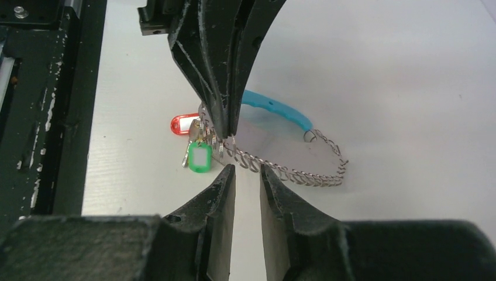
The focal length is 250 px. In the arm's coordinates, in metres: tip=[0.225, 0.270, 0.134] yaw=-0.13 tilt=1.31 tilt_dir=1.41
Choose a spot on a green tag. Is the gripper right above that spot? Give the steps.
Green tag: at (199, 157)
Going straight down, the gripper lands at: (230, 206)
Error right in the image ≈ -0.035 m
Error up in the image ≈ 0.044 m
Image right, in the arm's axes = (cos(yaw), sin(yaw)) = (cos(-0.13), sin(-0.13)) = (0.992, -0.130)
Image up, in the arm's axes = (-sin(yaw), cos(yaw)) = (0.130, 0.992)
Move = error right × image right + error up × image up = -0.035 × (0.992, -0.130) + 0.044 × (0.130, 0.992) = (-0.029, 0.048) m
New position = tip + move = (0.225, 0.270) + (-0.029, 0.048) = (0.196, 0.318) m
Length of the move = √((-0.029)² + 0.048²) = 0.056 m
Lined up (within 0.02 m)? 0.056 ≥ 0.02, so no
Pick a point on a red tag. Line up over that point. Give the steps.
Red tag: at (183, 124)
Going straight down, the gripper lands at: (230, 206)
Error right in the image ≈ -0.057 m
Error up in the image ≈ 0.088 m
Image right, in the arm's axes = (cos(yaw), sin(yaw)) = (cos(-0.13), sin(-0.13)) = (0.992, -0.130)
Image up, in the arm's axes = (-sin(yaw), cos(yaw)) = (0.130, 0.992)
Move = error right × image right + error up × image up = -0.057 × (0.992, -0.130) + 0.088 × (0.130, 0.992) = (-0.045, 0.095) m
New position = tip + move = (0.225, 0.270) + (-0.045, 0.095) = (0.180, 0.365) m
Length of the move = √((-0.045)² + 0.095²) = 0.105 m
Lined up before moving (within 0.02 m)? 0.105 ≥ 0.02, so no
